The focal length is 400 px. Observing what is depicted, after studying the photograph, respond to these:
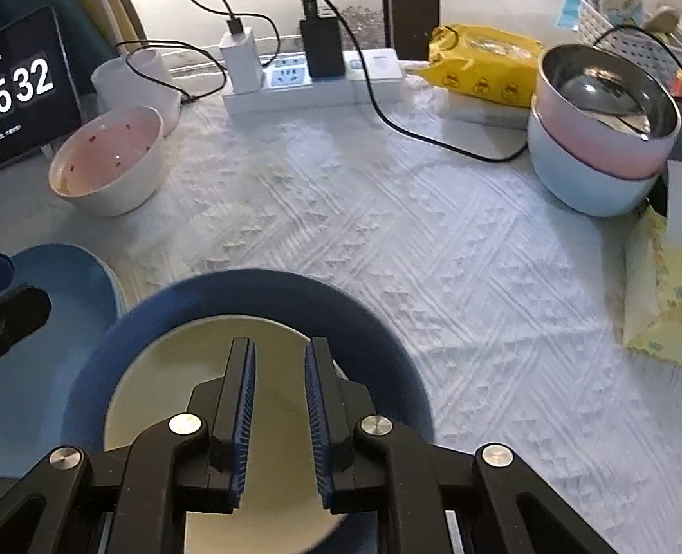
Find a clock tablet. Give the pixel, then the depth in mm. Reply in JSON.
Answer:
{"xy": [1, 94], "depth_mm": 318}

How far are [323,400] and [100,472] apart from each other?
0.052 metres

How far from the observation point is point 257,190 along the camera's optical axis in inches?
12.60

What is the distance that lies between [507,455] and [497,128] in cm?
33.4

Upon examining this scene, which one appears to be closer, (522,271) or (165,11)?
(522,271)

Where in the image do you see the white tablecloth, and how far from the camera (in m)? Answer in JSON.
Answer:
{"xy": [477, 275], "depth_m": 0.264}

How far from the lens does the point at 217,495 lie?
0.211ft

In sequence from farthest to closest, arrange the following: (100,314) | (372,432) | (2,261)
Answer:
(100,314)
(2,261)
(372,432)

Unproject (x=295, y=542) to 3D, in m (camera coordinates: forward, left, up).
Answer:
(0.132, 0.013, -0.106)

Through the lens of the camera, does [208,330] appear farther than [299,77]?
No

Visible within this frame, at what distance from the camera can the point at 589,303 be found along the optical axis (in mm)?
241

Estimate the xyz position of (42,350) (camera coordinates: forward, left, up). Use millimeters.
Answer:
(241, 228, -64)

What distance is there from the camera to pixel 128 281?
280 mm

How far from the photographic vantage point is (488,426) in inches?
8.34

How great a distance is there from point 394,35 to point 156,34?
5.581ft

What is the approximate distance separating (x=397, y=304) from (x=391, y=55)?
278 mm

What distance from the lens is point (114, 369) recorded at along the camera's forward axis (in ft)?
0.554

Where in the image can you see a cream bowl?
(168,390)

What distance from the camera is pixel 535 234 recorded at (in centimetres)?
27.4

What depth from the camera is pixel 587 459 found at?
19.0cm

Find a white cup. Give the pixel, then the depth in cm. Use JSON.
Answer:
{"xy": [130, 75], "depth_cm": 33.8}

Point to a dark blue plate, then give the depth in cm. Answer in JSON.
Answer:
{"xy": [258, 294], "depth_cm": 18.5}
